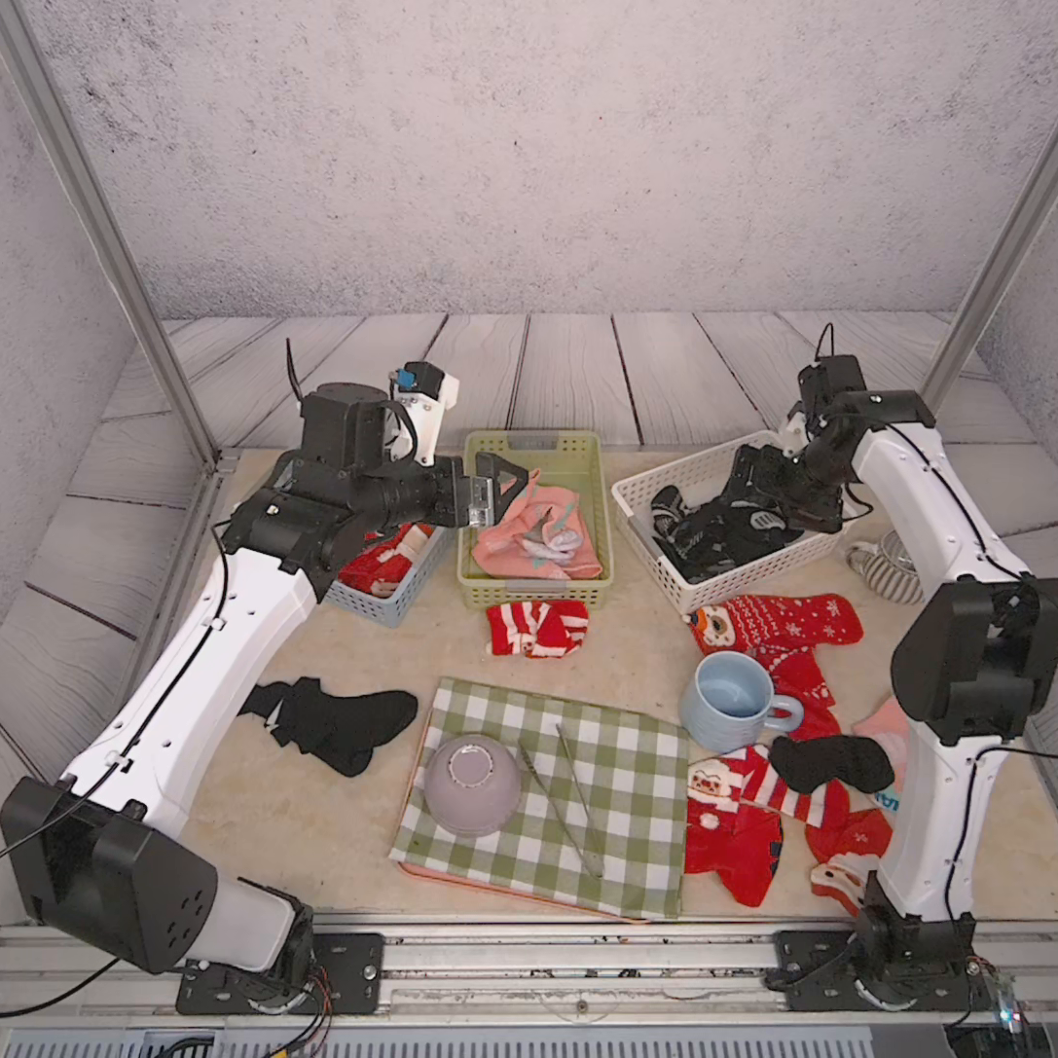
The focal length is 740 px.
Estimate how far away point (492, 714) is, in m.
0.921
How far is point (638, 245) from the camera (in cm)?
100.3
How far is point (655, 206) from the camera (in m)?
0.963
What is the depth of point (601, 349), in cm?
113.1
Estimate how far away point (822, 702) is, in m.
0.917
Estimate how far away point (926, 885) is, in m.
0.625
